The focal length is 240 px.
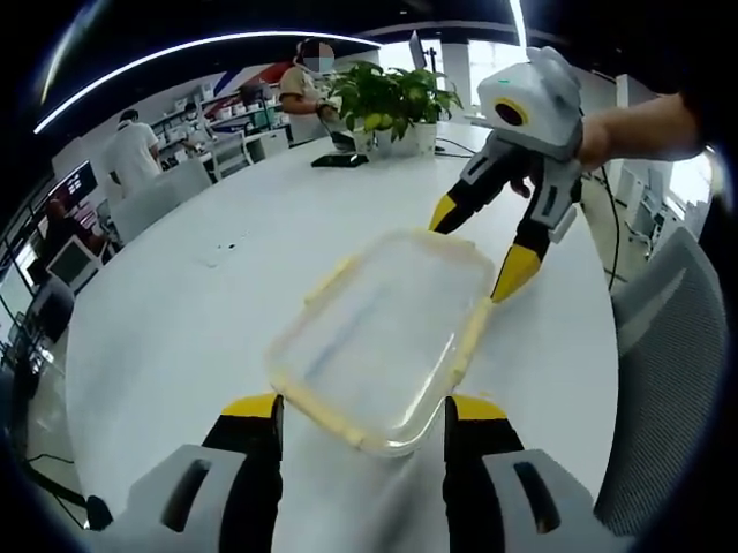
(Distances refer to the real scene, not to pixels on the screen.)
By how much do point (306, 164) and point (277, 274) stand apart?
576mm

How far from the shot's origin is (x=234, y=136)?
234.0cm

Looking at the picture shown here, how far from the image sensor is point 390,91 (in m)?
0.52

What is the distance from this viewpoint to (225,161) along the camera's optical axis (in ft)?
7.84

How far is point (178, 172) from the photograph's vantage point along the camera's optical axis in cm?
67.5

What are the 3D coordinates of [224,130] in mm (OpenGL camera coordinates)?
(-3048, 3310, -3810)

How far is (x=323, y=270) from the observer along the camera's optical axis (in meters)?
0.31

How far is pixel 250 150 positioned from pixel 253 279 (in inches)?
131.92

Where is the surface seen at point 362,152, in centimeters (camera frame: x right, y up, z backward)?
(-1.1, 43.0, -71.3)

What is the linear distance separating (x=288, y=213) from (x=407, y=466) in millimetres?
443

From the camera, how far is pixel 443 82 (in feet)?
11.46

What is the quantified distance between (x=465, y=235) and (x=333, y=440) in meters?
0.31

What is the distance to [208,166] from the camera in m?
2.30

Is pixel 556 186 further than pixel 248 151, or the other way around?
pixel 248 151

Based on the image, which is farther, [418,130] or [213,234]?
[418,130]

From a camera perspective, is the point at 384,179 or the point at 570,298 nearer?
the point at 570,298

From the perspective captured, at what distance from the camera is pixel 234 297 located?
0.930ft

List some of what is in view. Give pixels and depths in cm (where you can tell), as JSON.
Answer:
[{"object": "food container", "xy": [381, 340]}, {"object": "tabletop", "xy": [209, 312], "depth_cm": 26.9}]
